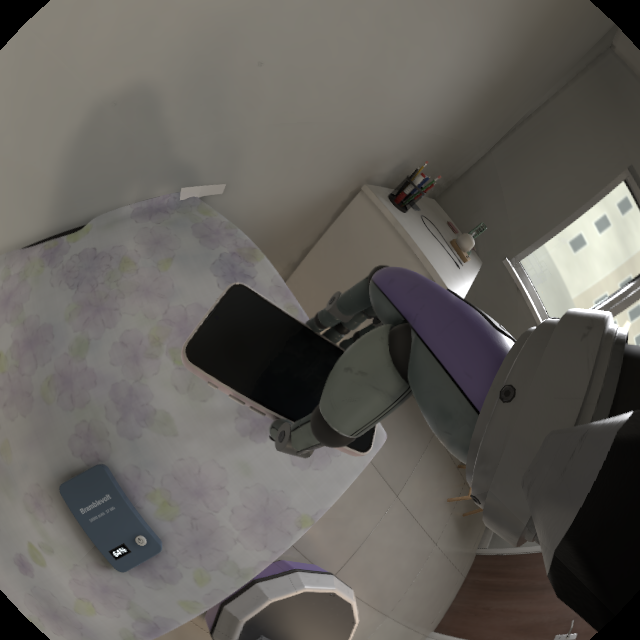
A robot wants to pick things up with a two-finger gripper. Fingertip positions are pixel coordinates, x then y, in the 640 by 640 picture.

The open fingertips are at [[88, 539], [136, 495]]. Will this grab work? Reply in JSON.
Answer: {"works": true}

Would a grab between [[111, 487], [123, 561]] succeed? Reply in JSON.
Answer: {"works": false, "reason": "too_narrow"}

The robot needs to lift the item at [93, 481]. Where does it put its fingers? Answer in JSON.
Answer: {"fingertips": [[82, 533], [141, 500]]}

